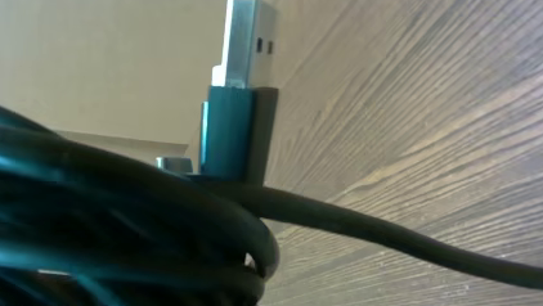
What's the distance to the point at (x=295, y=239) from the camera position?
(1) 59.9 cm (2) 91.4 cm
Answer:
(1) 59.9 cm
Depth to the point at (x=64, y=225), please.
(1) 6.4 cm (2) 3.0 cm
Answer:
(1) 6.4 cm
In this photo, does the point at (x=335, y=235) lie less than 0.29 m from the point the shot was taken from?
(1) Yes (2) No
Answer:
(2) No
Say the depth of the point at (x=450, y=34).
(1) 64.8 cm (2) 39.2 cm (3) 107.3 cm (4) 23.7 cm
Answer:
(2) 39.2 cm
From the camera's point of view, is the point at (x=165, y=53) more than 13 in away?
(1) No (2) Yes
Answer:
(2) Yes
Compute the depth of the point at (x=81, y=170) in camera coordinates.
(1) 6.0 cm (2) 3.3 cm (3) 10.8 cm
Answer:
(1) 6.0 cm
